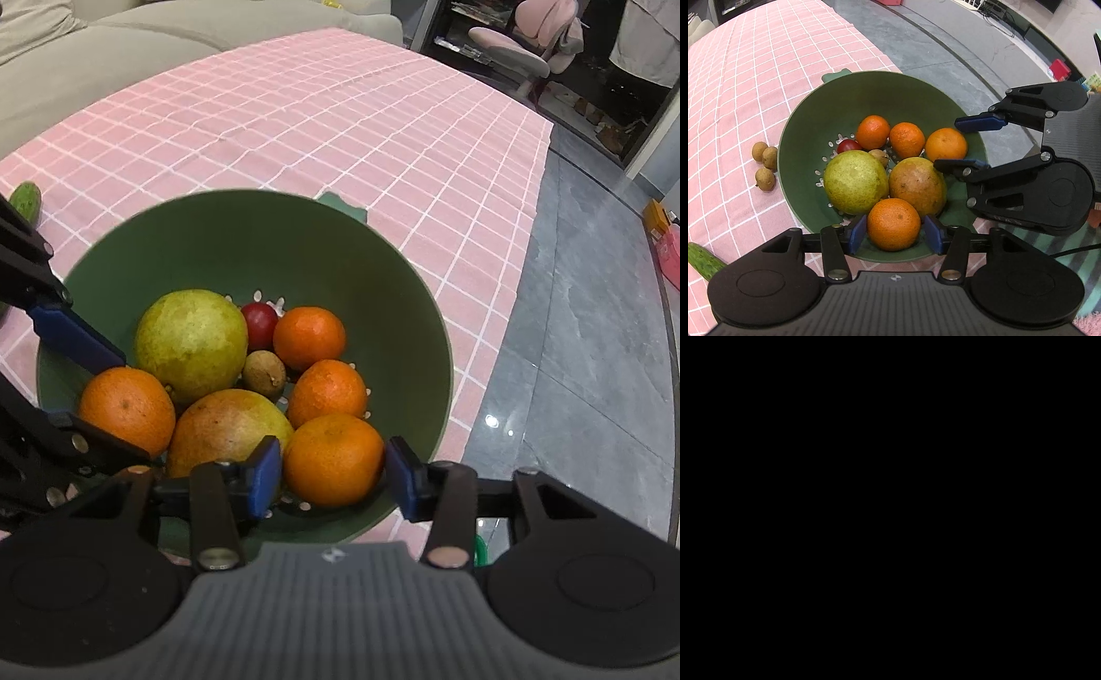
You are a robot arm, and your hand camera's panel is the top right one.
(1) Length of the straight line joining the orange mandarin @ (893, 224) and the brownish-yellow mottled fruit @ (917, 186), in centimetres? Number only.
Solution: 5.1
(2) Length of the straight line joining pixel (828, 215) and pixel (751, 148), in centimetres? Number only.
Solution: 16.0
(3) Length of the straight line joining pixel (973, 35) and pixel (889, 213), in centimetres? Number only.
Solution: 153.8
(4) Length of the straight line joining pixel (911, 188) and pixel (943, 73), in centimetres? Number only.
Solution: 103.7
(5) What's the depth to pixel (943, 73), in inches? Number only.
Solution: 39.1
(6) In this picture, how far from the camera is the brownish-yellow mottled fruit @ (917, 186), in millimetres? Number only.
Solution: 179
